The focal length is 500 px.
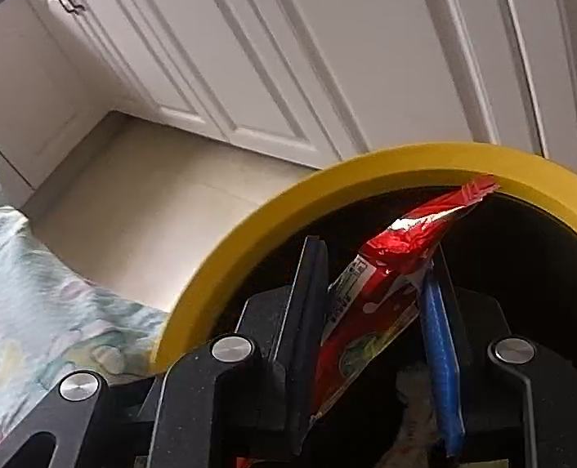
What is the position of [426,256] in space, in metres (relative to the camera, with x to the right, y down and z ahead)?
(0.030, 0.005, 0.107)

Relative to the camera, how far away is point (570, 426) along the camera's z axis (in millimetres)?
62

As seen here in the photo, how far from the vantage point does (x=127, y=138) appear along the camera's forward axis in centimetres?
176.7

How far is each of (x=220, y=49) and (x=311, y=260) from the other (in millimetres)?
851

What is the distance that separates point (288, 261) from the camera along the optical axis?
341mm

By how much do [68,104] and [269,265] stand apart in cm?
165.7

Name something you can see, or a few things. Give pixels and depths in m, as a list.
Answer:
- red snack packet [385, 298]: 0.112 m

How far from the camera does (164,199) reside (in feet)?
4.65

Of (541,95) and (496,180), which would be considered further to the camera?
(541,95)

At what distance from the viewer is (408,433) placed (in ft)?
1.34

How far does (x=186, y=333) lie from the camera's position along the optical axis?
11.81 inches

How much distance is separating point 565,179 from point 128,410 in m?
0.24

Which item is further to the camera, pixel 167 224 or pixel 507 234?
pixel 167 224

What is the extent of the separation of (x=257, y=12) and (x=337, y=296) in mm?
689

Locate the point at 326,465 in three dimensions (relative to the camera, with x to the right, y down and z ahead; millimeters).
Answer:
(24, 195, 389)

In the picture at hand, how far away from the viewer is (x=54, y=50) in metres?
1.59

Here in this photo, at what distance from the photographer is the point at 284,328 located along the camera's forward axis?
0.314ft

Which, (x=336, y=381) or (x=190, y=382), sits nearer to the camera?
(x=190, y=382)
